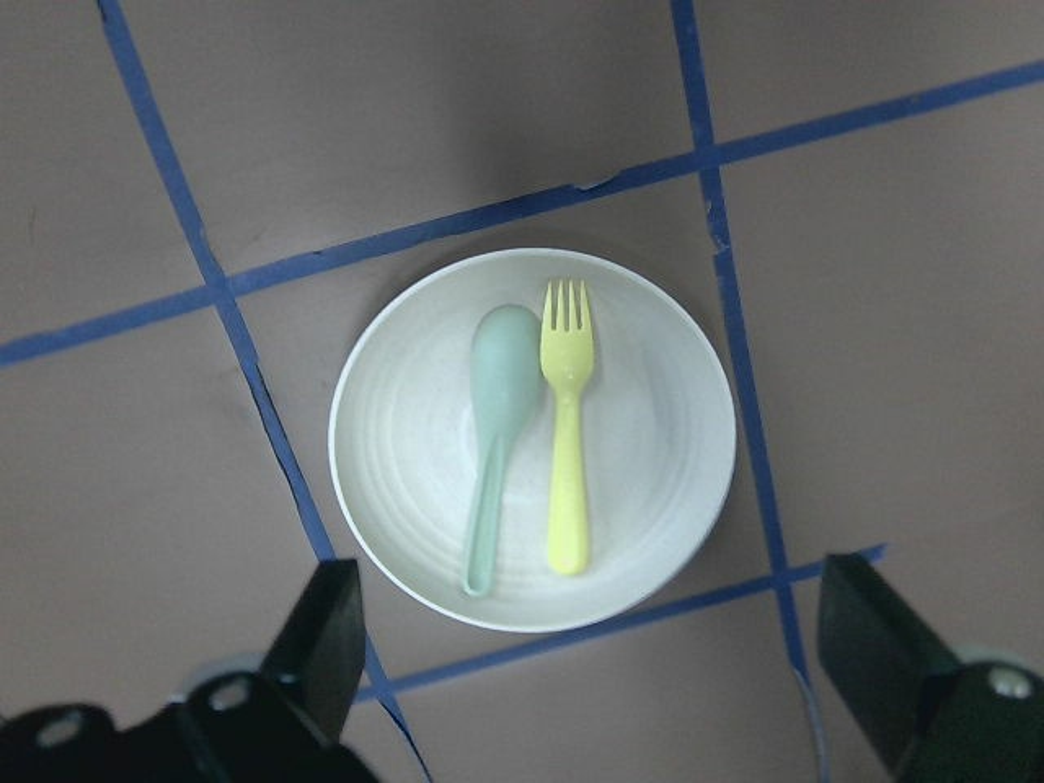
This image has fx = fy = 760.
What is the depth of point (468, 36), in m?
0.33
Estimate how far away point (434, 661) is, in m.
0.44
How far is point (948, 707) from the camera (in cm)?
9.6
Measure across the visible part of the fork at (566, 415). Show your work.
Physical size: about 15.5 cm
Edges: (566, 281), (566, 575)
Size in pixels = 575 - 281 = 294 px
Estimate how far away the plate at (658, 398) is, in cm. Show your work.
Physical size: about 19.8 cm
Edges: (328, 440), (734, 440)
Size in pixels = 734 - 328 = 406 px
Depth = focal length * physical size / size in pixels = 760 * 19.8 / 406 = 37.1 cm
